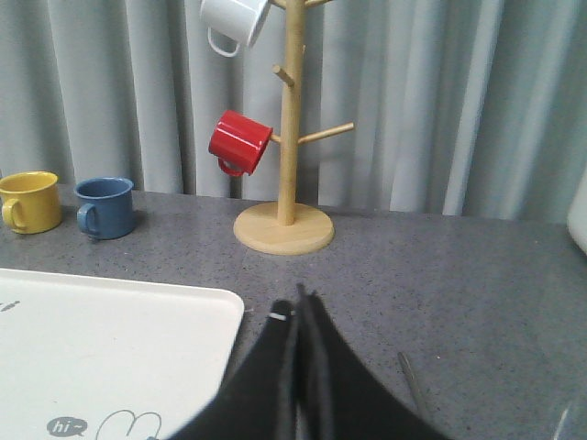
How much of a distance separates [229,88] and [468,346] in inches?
20.73

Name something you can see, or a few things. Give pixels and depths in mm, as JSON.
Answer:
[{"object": "slim metal utensil", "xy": [412, 378], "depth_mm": 424}, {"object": "wooden mug tree", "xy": [286, 137], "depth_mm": 614}, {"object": "red mug", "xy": [240, 141], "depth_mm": 603}, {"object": "white mug", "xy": [234, 18], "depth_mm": 527}]

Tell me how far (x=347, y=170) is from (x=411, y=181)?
104 mm

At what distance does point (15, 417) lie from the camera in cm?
36.5

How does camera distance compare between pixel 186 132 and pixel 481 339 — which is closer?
pixel 481 339

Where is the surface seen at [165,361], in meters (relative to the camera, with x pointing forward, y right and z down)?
(0.428, -0.118, 0.143)

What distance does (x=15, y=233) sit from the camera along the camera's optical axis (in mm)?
629

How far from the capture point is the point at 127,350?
0.44 meters

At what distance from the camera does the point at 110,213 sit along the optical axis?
0.62m

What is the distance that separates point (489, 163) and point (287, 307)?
710 mm

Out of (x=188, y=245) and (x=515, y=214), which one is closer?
(x=188, y=245)

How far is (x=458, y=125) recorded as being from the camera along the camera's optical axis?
2.301 feet

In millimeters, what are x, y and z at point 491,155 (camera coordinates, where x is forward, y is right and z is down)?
(729, 321, -87)

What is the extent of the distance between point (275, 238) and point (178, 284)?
0.15 metres

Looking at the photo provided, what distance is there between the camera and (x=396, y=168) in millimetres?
730

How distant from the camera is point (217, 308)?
0.50 metres

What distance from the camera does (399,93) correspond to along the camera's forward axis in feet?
2.25
